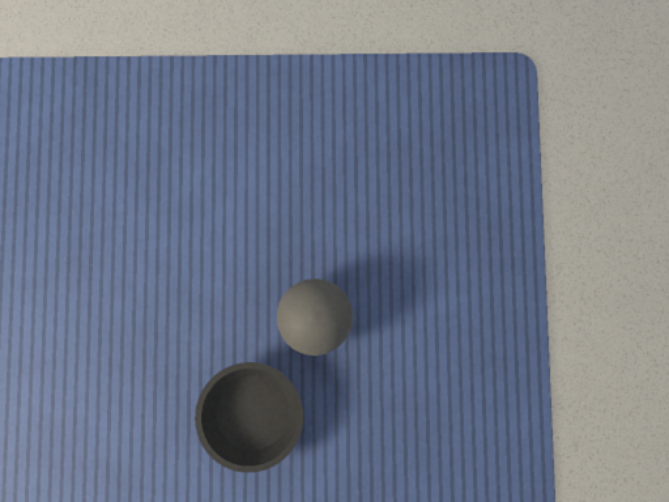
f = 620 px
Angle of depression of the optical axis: 84°
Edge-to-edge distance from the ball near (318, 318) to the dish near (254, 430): 0.8 in
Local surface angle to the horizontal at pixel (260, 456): 68°
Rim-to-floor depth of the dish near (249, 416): 0.7 in
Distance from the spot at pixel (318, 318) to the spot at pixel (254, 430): 4.3 in
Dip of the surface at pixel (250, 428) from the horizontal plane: 0°
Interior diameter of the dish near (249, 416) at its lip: 2.7 in
